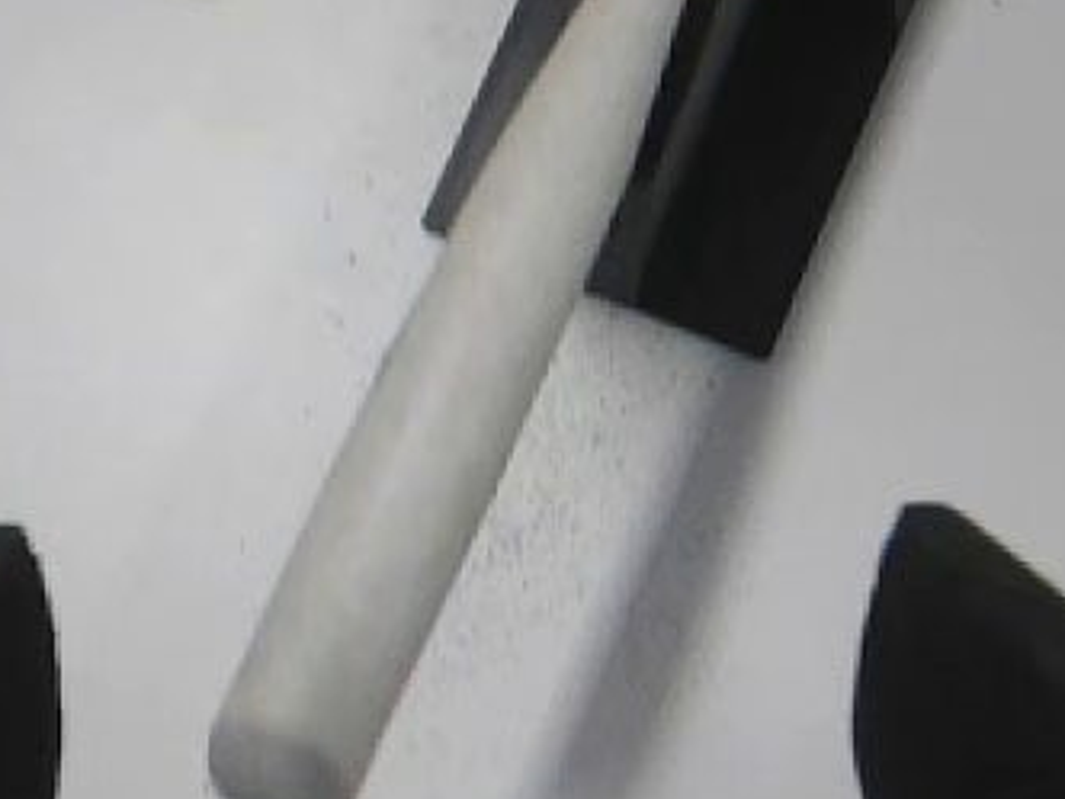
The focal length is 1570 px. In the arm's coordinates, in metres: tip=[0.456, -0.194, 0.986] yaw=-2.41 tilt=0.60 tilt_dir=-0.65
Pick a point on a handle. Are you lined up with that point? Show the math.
Handle: at (418, 470)
Spot straight below the gripper: (575, 602)
Error right in the picture ≈ -0.011 m
Error up in the picture ≈ 0.018 m
Picture right, in the arm's axes = (cos(yaw), sin(yaw)) = (cos(-2.41), sin(-2.41)) = (-0.744, -0.668)
Picture up, in the arm's axes = (-sin(yaw), cos(yaw)) = (0.668, -0.744)
Move = error right × picture right + error up × picture up = -0.011 × (-0.744, -0.668) + 0.018 × (0.668, -0.744) = (0.020, -0.006) m
New position = tip + move = (0.456, -0.194) + (0.020, -0.006) = (0.476, -0.200) m
Length of the move = √(0.020² + (-0.006)²) = 0.021 m
Lined up (within 0.02 m)? 0.021 ≥ 0.02, so no
